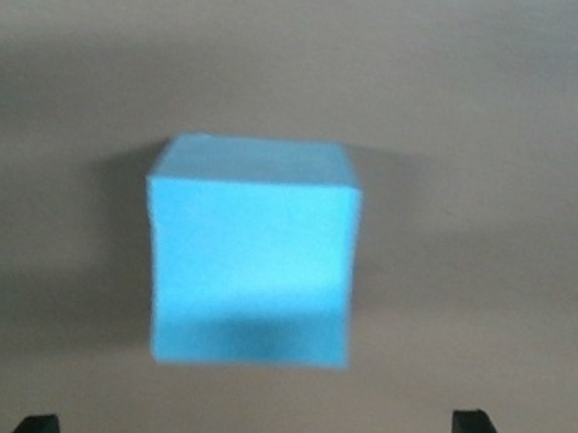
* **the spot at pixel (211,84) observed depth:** 23.8 cm
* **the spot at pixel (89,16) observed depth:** 22.8 cm
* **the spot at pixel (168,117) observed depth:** 24.1 cm
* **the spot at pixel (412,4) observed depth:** 22.9 cm
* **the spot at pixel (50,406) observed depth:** 28.1 cm
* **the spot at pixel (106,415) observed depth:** 28.3 cm
